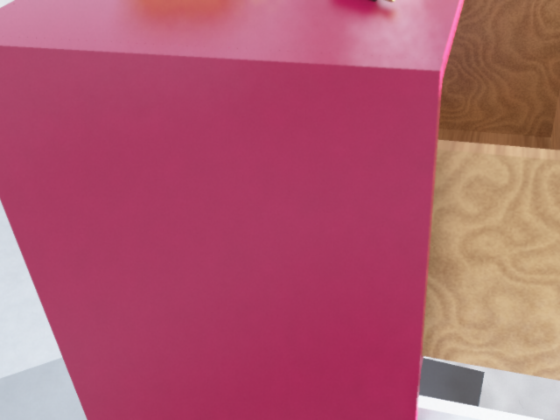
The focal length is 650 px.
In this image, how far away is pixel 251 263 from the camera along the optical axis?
0.311 meters

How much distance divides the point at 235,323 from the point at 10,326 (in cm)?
230.6

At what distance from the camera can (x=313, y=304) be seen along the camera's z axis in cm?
31.3

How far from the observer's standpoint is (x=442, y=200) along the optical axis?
10.95 inches

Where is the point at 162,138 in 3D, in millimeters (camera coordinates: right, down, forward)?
(-51, -31, 283)

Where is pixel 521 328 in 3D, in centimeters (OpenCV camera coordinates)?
(11.5, 5.6, 30.5)

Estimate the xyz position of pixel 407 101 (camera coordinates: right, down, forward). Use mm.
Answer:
(47, -40, 238)

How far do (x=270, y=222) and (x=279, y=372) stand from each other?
10.2cm

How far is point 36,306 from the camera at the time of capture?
2477 mm

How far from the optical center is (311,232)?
288mm

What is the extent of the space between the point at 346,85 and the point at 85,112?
0.396 ft

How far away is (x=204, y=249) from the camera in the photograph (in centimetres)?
31.5

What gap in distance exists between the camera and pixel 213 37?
0.272 metres

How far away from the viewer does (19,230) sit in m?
0.350

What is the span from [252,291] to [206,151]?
0.262 feet

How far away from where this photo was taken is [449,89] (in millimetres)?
504
